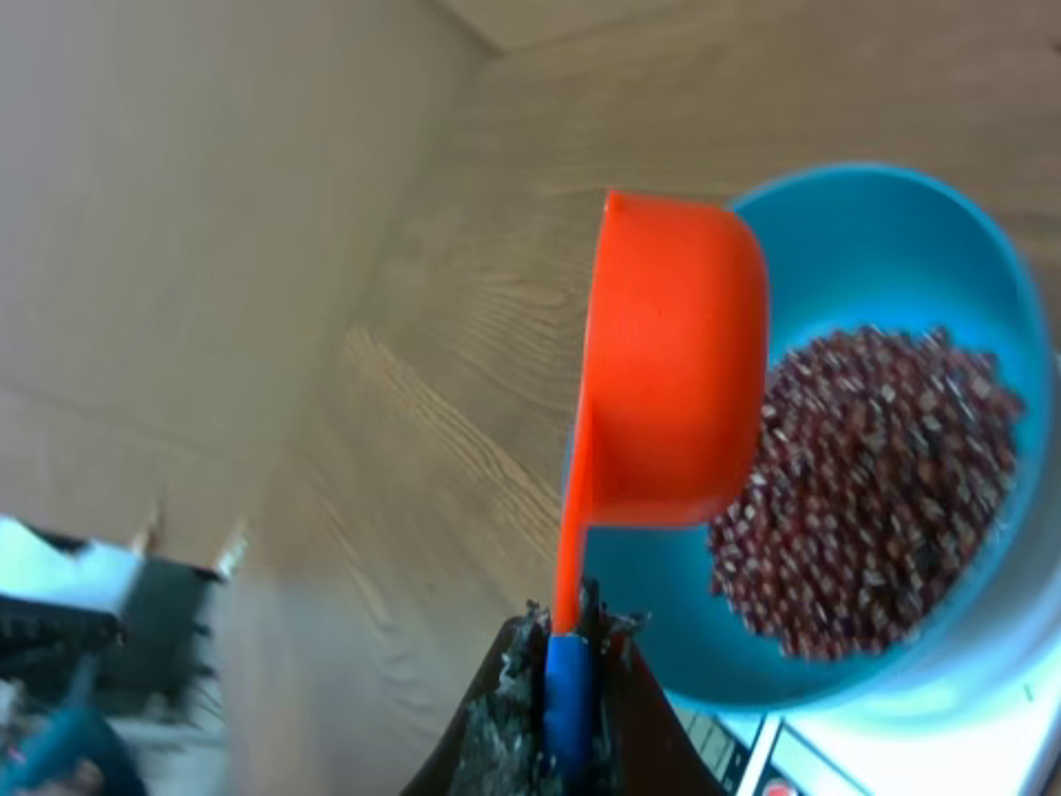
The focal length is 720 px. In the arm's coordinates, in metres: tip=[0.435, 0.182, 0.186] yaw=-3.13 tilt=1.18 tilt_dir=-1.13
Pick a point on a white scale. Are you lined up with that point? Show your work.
White scale: at (958, 728)
Going straight down, the gripper lands at: (1039, 762)
Error right in the image ~ -0.019 m
Error up in the image ~ 0.010 m
Image right, in the arm's axes = (cos(yaw), sin(yaw)) = (cos(-3.13), sin(-3.13)) = (-1.000, -0.012)
Image up, in the arm's axes = (-sin(yaw), cos(yaw)) = (0.012, -1.000)
Move = error right * image right + error up * image up = -0.019 * (-1.000, -0.012) + 0.010 * (0.012, -1.000) = (0.019, -0.010) m
New position = tip + move = (0.435, 0.182) + (0.019, -0.010) = (0.454, 0.172) m
Distance to move = sqrt(0.019**2 + (-0.010)**2) = 0.021 m
Lined up (within 0.02 m)? 0.021 >= 0.02, so no
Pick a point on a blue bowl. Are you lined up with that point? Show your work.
Blue bowl: at (889, 255)
Going straight down, the gripper lands at: (1039, 762)
Error right in the image ~ 0.015 m (measured in the arm's xy plane; from this camera angle, the point appears left of the landing spot)
Error up in the image ~ 0.147 m
Image right, in the arm's axes = (cos(yaw), sin(yaw)) = (cos(-3.13), sin(-3.13)) = (-1.000, -0.012)
Image up, in the arm's axes = (-sin(yaw), cos(yaw)) = (0.012, -1.000)
Move = error right * image right + error up * image up = 0.015 * (-1.000, -0.012) + 0.147 * (0.012, -1.000) = (-0.013, -0.147) m
New position = tip + move = (0.435, 0.182) + (-0.013, -0.147) = (0.422, 0.035) m
Distance to move = sqrt((-0.013)**2 + (-0.147)**2) = 0.148 m
Lined up (within 0.02 m)? 0.148 >= 0.02, so no
